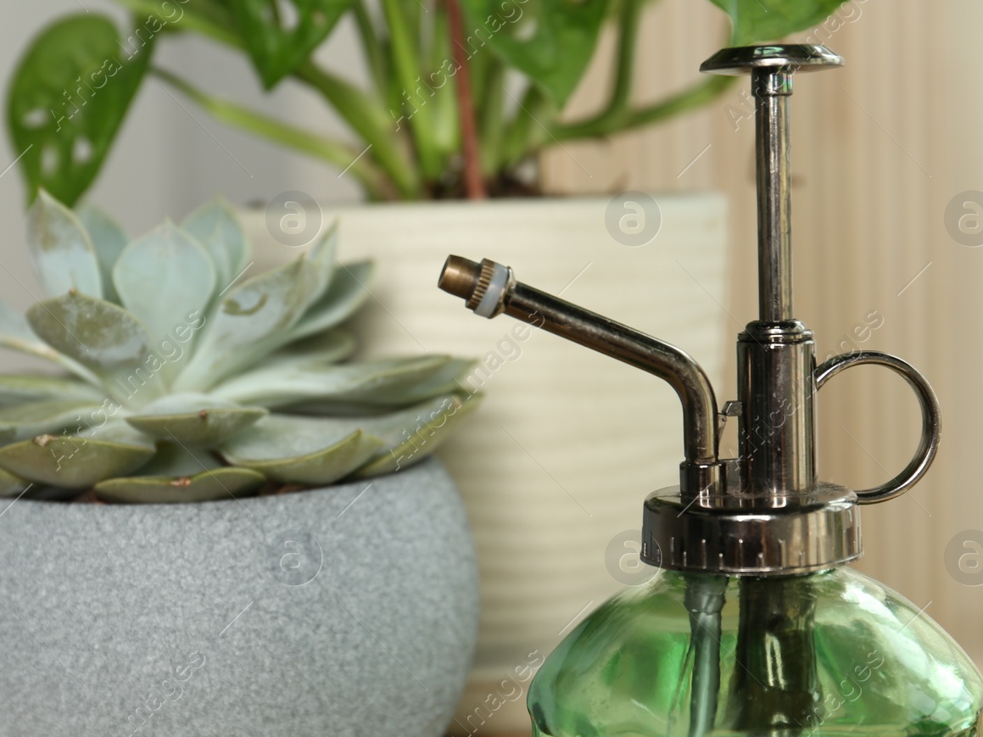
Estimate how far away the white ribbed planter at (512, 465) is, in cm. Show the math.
Edges: (522, 200), (522, 730)
Physical span ≈ 22.6 cm
Span in the image = 730 - 200 = 530 px
Focal length ≈ 1270 px
Distance from the camera = focal length · physical span / span in the image = 1270 · 22.6 / 530 = 54.2 cm
